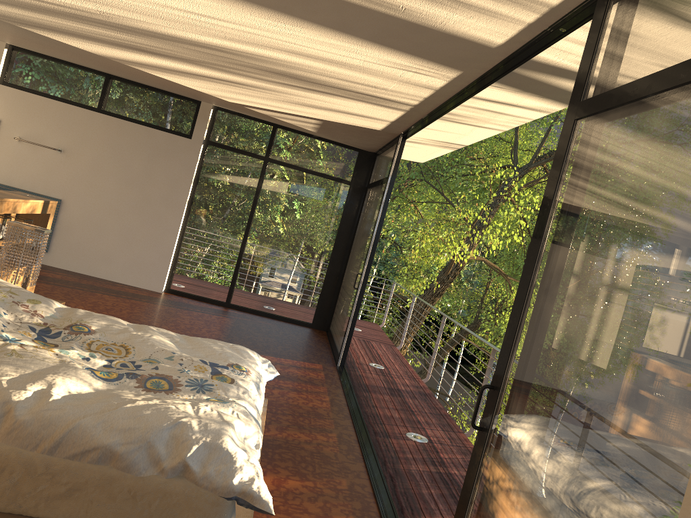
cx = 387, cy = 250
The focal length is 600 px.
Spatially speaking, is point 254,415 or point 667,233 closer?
point 667,233

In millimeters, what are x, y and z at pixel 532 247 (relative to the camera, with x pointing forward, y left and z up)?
(2142, -523, 8)

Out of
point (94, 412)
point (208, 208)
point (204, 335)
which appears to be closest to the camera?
point (94, 412)

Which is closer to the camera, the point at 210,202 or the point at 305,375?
the point at 305,375

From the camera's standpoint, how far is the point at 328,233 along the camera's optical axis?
7.97m

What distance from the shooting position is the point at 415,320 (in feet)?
36.6

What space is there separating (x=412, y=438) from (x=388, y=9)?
3.12 metres

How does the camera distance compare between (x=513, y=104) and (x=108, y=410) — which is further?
(x=513, y=104)

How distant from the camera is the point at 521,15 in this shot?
98.1 inches

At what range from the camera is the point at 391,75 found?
376 centimetres

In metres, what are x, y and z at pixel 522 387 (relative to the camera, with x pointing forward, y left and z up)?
(1.94, -0.44, -0.45)

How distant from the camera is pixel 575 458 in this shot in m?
1.54

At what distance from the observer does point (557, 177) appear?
2092 millimetres

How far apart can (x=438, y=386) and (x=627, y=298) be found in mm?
45214

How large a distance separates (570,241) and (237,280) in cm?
646

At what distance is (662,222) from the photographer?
1446 mm

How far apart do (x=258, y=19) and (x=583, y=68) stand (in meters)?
1.64

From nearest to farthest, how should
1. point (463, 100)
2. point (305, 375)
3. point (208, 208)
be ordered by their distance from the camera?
point (463, 100) < point (305, 375) < point (208, 208)

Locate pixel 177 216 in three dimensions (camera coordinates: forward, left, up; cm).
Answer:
(754, 266, 42)

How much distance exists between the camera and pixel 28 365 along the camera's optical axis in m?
2.16

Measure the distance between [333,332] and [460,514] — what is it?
17.3ft

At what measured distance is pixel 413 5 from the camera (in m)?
2.52

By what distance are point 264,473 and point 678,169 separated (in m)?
2.67
